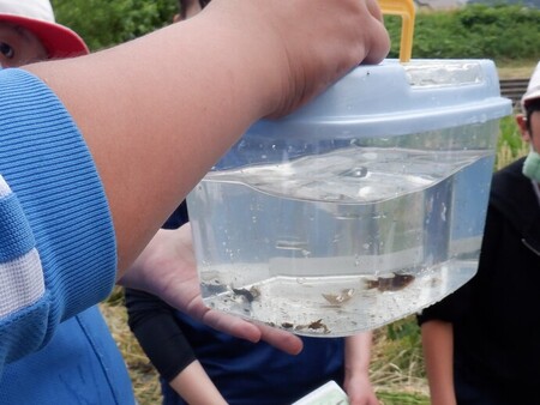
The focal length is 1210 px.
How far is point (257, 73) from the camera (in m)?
0.65
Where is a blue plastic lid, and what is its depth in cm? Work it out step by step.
Pixel: (397, 101)
Endpoints: (249, 130), (498, 84)
Size in pixels = √((498 − 249)² + (130 − 84)²) = 253 px
Actual size ≈ 15.2 cm
Depth = focal length × actual size / size in pixels = 1210 × 15.2 / 253 = 72.7 cm
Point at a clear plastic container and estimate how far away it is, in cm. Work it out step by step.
Pixel: (353, 199)
Endpoints: (204, 300), (504, 98)
Size in pixels = √((504 − 204)² + (300 − 98)²) = 362 px
Actual size ≈ 23.1 cm
Depth = focal length × actual size / size in pixels = 1210 × 23.1 / 362 = 77.2 cm
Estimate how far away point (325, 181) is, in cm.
75.2
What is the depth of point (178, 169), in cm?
62.4
